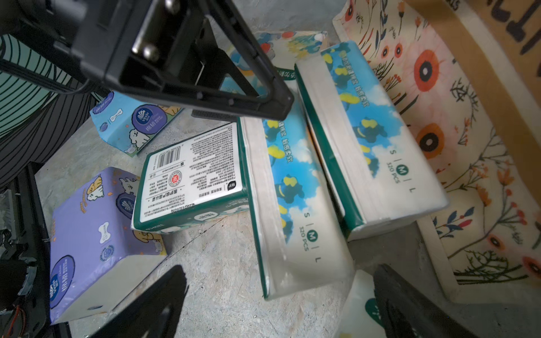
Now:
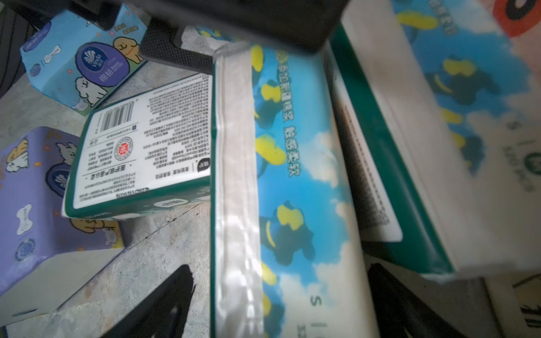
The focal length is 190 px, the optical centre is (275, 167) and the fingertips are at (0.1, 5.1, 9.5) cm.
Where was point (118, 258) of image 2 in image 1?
[161, 265]
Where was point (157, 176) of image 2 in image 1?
[200, 195]
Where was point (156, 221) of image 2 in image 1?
[191, 234]
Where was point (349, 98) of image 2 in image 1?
[314, 133]
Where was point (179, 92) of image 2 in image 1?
[212, 138]
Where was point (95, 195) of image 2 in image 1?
[155, 211]
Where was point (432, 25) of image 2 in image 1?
[356, 101]
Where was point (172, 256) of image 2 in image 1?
[204, 259]
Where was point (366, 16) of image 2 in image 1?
[323, 93]
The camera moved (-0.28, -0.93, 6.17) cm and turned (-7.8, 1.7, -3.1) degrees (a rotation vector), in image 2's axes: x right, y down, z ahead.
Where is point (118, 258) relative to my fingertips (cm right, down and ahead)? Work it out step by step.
Same point in image 1: (161, 265)
Lens distortion: small
Without the rotation = (161, 265) rotated by (7.8, -1.7, 3.1) degrees = (156, 230)
Shift in x = 156 - 118 = 38 px
Pixels from centre = 156 - 275 = -119 px
Depth = (focal length × move right - pixels from centre × move ahead) / shift = (190 × (-0.28) - (-119) × 6.17) / 38 = (-53.2 - (-734.23)) / 38 = 681.03 / 38 = 17.9 cm
Right of the camera ≈ -14.9 cm
Down from the camera ≈ 8.1 cm
Offset = (right, down, depth) - fingertips = (-14.9, 8.1, 17.9) - (0.1, 5.1, 9.5) = (-15.0, 3.0, 8.4) cm
Is that point where the fingertips would close? no
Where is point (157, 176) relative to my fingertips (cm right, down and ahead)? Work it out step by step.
Same point in image 1: (200, 195)
Lens distortion: small
Without the rotation = (200, 195) rotated by (7.8, -1.7, 3.1) degrees = (193, 165)
Shift in x = 193 - 157 = 36 px
Pixels from centre = 193 - 275 = -82 px
Depth = (focal length × move right - pixels from centre × move ahead) / shift = (190 × (-0.28) - (-82) × 6.17) / 36 = (-53.2 - (-505.94)) / 36 = 452.74 / 36 = 12.6 cm
Right of the camera = (x - centre x) × depth / focal length = (157 - 275) × 12.6 / 190 = -7.8 cm
Down from the camera = (y - centre y) × depth / focal length = (176 - 167) × 12.6 / 190 = 0.6 cm
Offset = (right, down, depth) - fingertips = (-7.8, 0.6, 12.6) - (0.1, 5.1, 9.5) = (-7.9, -4.5, 3.1) cm
Is that point where the fingertips would close? no
